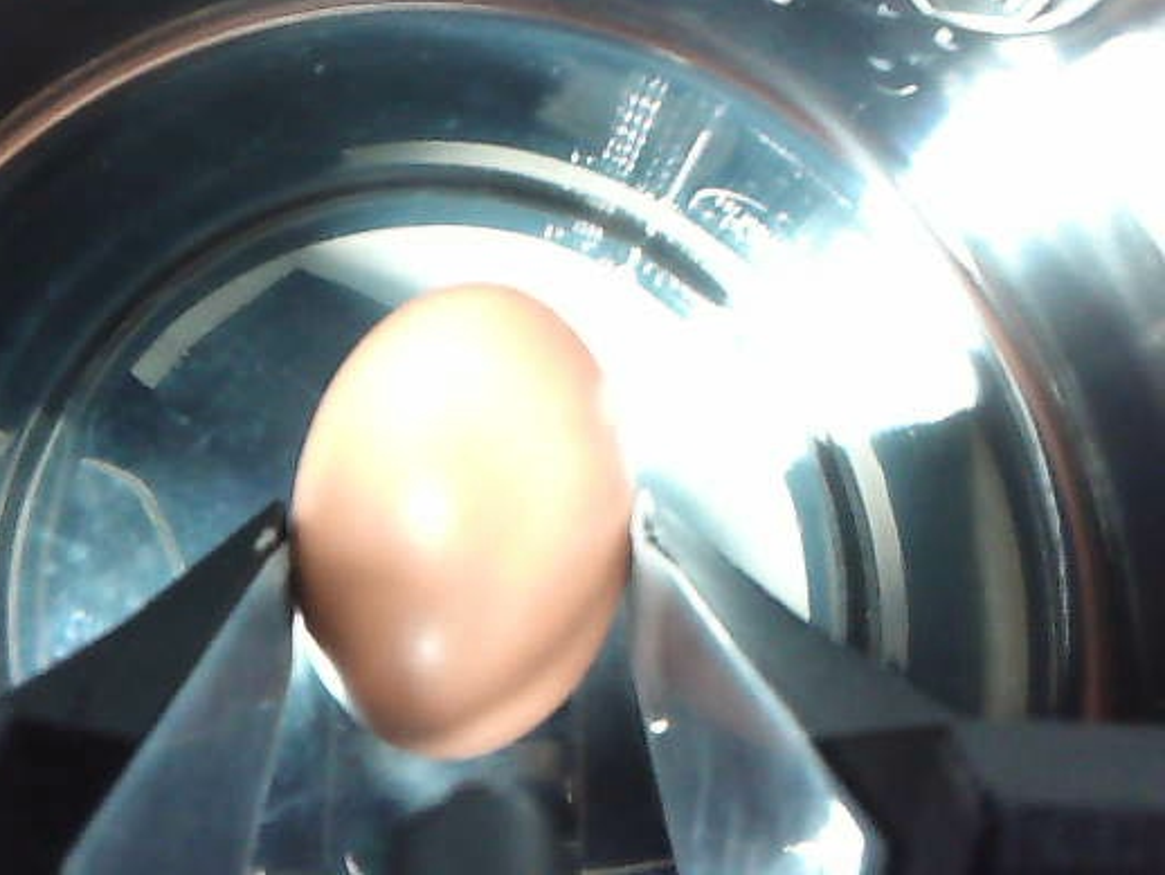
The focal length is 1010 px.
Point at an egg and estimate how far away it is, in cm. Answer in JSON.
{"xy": [462, 498], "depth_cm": 10.7}
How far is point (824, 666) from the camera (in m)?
0.090
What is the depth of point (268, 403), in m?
0.183
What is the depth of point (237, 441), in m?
0.181
